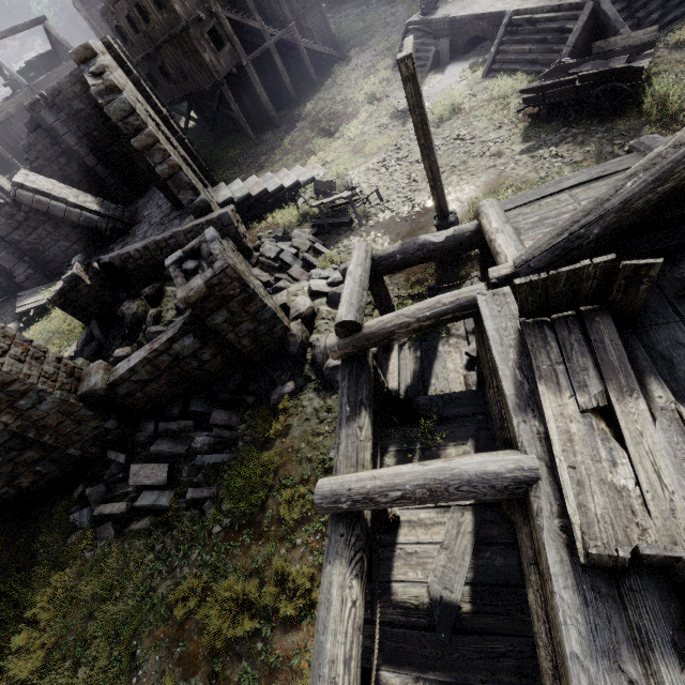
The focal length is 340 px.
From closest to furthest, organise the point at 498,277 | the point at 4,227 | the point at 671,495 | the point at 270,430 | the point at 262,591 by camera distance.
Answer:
1. the point at 671,495
2. the point at 498,277
3. the point at 262,591
4. the point at 270,430
5. the point at 4,227

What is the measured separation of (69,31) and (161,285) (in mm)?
86797

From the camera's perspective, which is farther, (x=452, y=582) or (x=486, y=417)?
(x=486, y=417)

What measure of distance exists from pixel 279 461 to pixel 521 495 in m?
5.73

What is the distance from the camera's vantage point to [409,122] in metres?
15.6

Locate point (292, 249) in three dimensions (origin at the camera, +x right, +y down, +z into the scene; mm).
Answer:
(-1743, -3242, 11992)

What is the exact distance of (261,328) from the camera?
843cm

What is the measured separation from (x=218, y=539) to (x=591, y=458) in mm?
6831

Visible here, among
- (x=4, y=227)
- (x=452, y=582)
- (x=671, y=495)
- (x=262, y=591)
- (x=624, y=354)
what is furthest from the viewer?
(x=4, y=227)

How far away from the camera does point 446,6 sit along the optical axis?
18172 mm

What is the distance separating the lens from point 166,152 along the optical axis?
11.5m

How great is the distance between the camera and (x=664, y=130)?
8992 millimetres

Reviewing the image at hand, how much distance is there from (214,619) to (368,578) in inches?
107

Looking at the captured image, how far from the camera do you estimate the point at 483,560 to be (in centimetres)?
514

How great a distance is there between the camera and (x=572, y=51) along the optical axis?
1202 centimetres

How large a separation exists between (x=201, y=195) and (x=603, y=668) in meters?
14.2

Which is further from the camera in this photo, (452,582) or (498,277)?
(452,582)

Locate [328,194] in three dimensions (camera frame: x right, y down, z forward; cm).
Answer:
(-61, -623, 1439)

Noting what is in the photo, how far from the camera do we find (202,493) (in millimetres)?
7586

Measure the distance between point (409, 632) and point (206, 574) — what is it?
3.93m

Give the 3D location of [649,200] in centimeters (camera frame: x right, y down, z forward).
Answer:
(277, -128, 310)

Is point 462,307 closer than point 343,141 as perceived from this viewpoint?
Yes

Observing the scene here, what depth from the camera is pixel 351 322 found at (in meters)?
4.86
